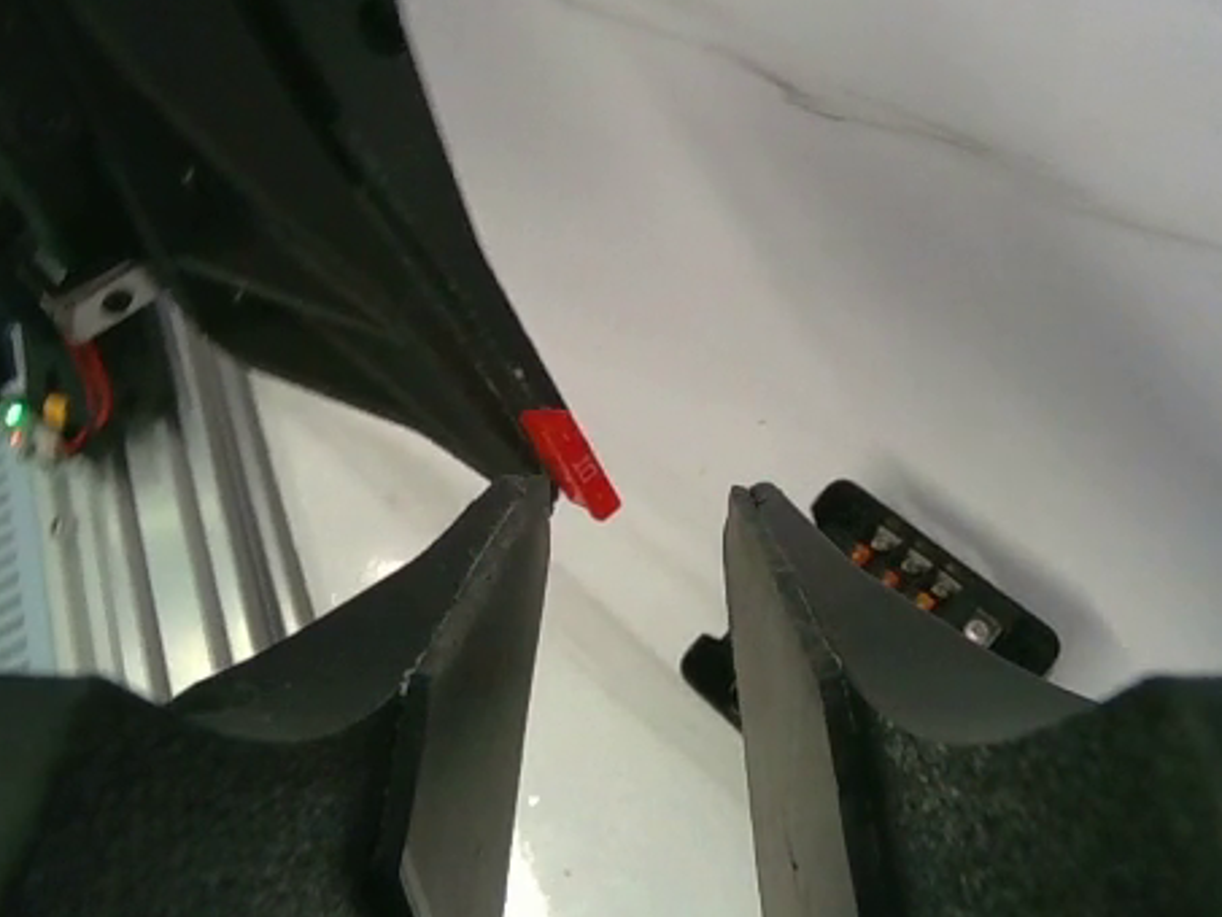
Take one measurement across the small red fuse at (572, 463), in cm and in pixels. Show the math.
True size ≈ 2.1 cm
Endpoints: (538, 407), (605, 518)
Size in pixels = √((605 − 538)² + (518 − 407)²) = 130 px
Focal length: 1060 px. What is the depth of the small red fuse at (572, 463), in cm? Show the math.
Distance = focal length × true size ÷ size in pixels = 1060 × 2.1 ÷ 130 = 17.1 cm
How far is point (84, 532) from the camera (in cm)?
47.4
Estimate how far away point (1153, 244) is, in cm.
38.9
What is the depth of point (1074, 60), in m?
0.431
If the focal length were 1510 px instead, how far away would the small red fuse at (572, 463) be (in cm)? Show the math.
Distance = focal length × true size ÷ size in pixels = 1510 × 2.1 ÷ 130 = 24.4 cm
